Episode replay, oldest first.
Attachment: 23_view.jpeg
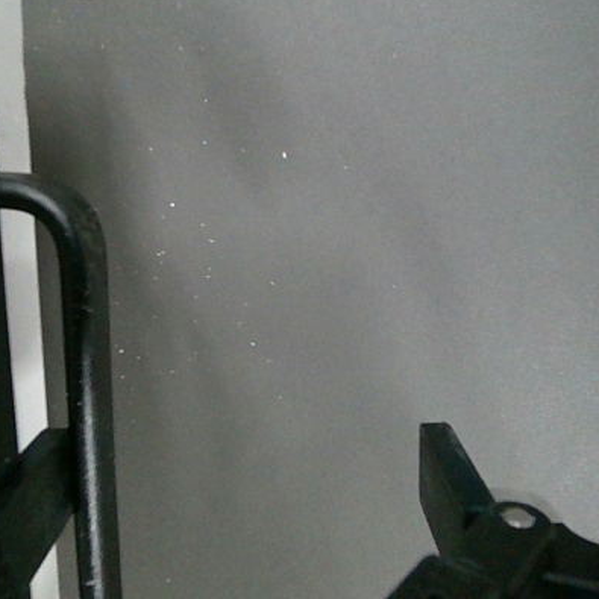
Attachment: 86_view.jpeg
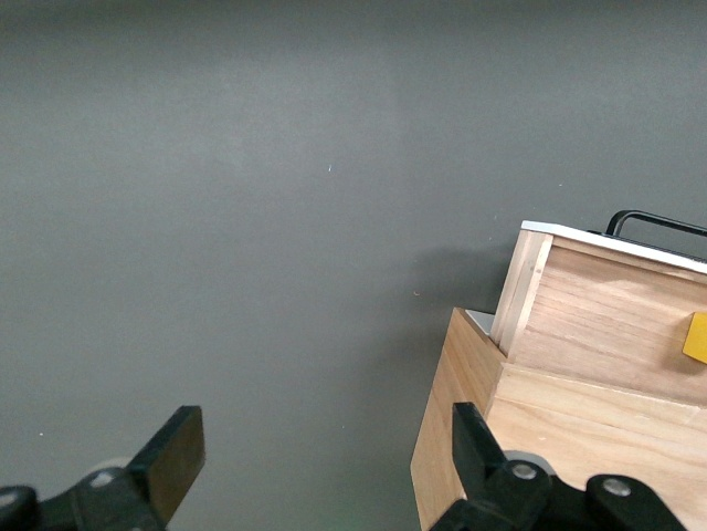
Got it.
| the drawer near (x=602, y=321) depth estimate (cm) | 47.0 |
